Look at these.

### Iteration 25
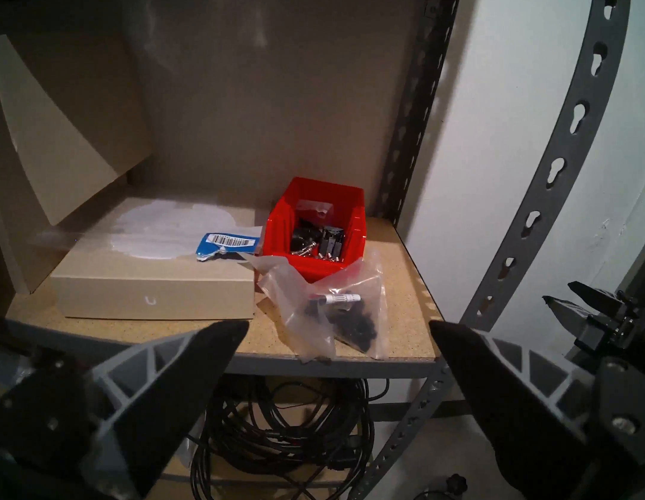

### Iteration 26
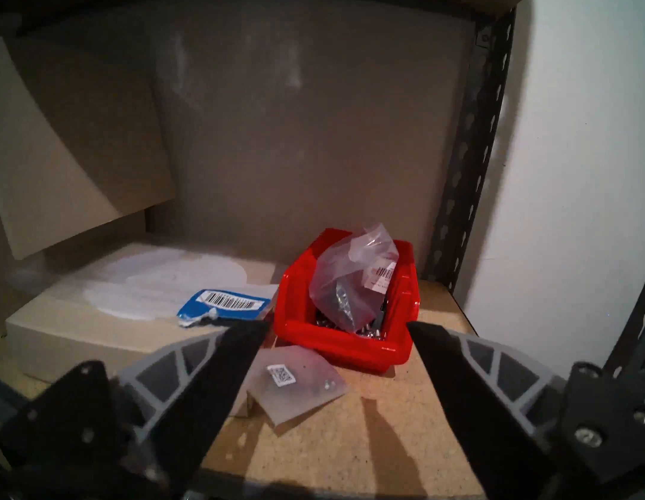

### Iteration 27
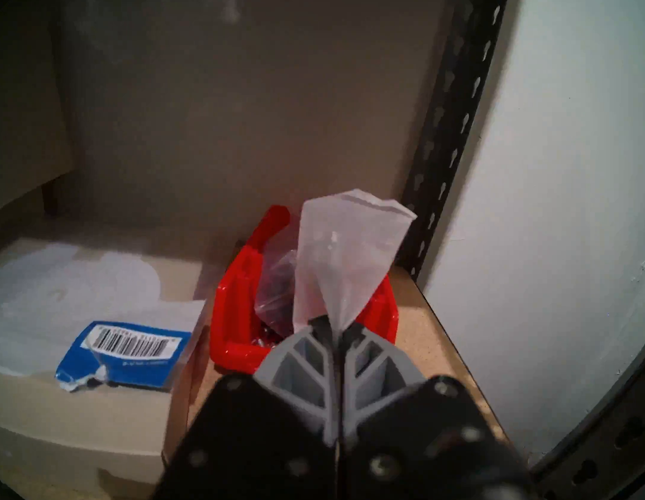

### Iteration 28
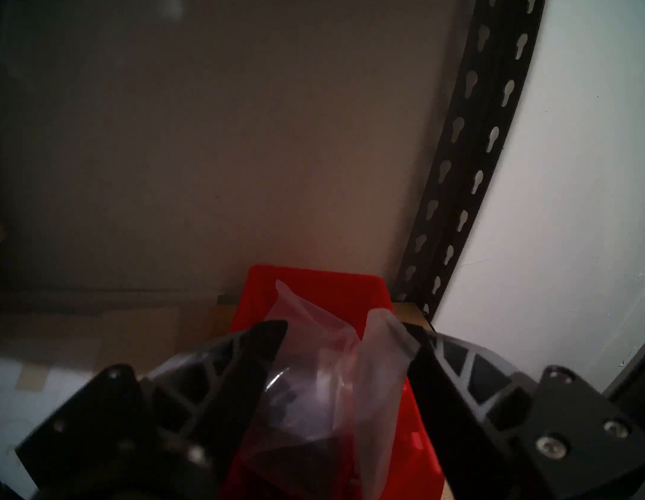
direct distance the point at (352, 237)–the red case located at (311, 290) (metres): 0.096
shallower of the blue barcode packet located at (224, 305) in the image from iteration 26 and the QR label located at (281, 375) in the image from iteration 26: QR label
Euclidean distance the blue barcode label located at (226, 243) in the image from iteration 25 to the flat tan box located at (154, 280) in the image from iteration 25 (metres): 0.074
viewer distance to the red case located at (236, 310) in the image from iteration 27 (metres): 0.177
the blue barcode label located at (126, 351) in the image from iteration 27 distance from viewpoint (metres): 0.129
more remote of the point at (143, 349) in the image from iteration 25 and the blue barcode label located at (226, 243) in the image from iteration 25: blue barcode label located at (226, 243) in the image from iteration 25
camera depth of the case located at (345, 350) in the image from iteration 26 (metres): 0.214
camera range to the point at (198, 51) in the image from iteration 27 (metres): 0.269
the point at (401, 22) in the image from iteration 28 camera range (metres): 0.198
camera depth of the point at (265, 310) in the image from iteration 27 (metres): 0.183
